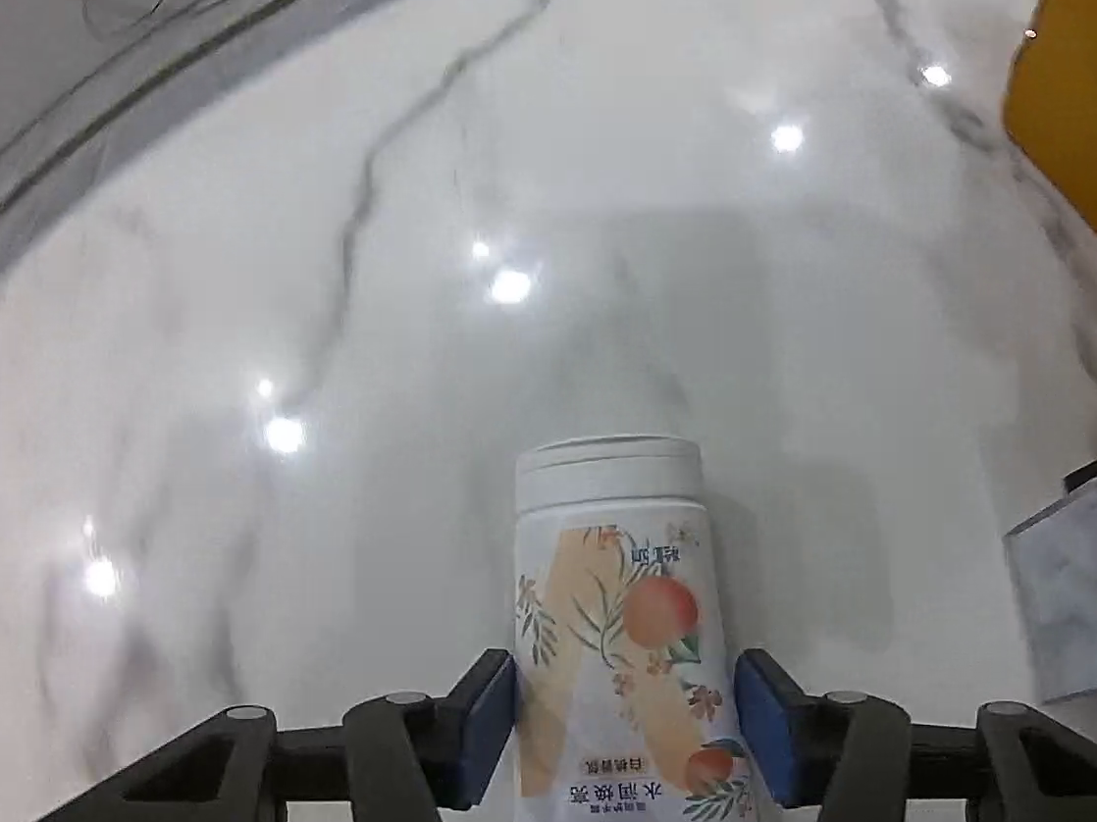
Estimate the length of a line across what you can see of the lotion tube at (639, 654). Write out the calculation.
Actual size ≈ 4.0 cm
Edges: (514, 654), (725, 654)
Size in pixels = 725 − 514 = 211 px
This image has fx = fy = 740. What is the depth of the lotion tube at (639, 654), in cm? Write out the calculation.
Depth = focal length × actual size ÷ size in pixels = 740 × 4.0 ÷ 211 = 14.0 cm
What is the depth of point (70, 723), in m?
0.152
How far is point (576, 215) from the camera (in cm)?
19.4
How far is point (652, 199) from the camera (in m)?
0.195
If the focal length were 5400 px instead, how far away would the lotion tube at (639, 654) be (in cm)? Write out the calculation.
Depth = focal length × actual size ÷ size in pixels = 5400 × 4.0 ÷ 211 = 102.4 cm
